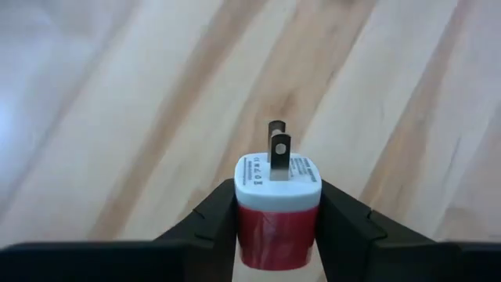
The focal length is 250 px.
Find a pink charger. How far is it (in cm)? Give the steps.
Location: (277, 175)
Edges: (236, 195), (320, 195)
Span in pixels = 320 - 236 = 84 px
Real span ~ 2.8 cm
Distance from the camera = focal length * real span / span in pixels = 250 * 2.8 / 84 = 8.3 cm
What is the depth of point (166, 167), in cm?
15.1
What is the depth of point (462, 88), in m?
0.147
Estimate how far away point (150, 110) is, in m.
0.154
